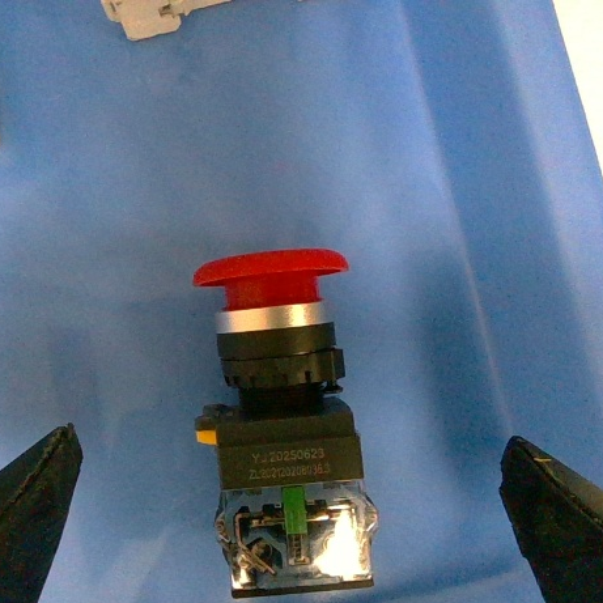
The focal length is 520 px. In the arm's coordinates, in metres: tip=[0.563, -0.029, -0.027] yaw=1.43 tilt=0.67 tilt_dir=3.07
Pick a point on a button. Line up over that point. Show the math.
Button: pixel (281, 433)
Spot straight below the gripper: (278, 428)
Gap right in the picture ≈ 0.001 m
Gap up in the picture ≈ -0.001 m
Picture right, in the arm's axes = (cos(yaw), sin(yaw)) = (cos(1.43), sin(1.43)) = (0.140, 0.990)
Picture up, in the arm's axes = (-sin(yaw), cos(yaw)) = (-0.990, 0.140)
Move = gap right × picture right + gap up × picture up = 0.001 × (0.140, 0.990) + (-0.001) × (-0.990, 0.140) = (0.001, 0.001) m
Goal = tip + move = (0.563, -0.029) + (0.001, 0.001) = (0.564, -0.028) m
Length of the move = √(0.001² + 0.001²) = 0.001 m
Lined up to begin with (within 0.02 m)? 0.001 < 0.02, so yes
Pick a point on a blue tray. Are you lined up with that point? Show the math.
Blue tray: pixel (471, 196)
Spot straight below the gripper: (278, 428)
Gap right in the picture ≈ 0.052 m
Gap up in the picture ≈ 0.061 m
Picture right, in the arm's axes = (cos(yaw), sin(yaw)) = (cos(1.43), sin(1.43)) = (0.140, 0.990)
Picture up, in the arm's axes = (-sin(yaw), cos(yaw)) = (-0.990, 0.140)
Move = gap right × picture right + gap up × picture up = 0.052 × (0.140, 0.990) + 0.061 × (-0.990, 0.140) = (-0.053, 0.060) m
Goal = tip + move = (0.563, -0.029) + (-0.053, 0.060) = (0.510, 0.031) m
Length of the move = √((-0.053)² + 0.060²) = 0.080 m
Lined up (within 0.02 m)? 0.080 ≥ 0.02, so no
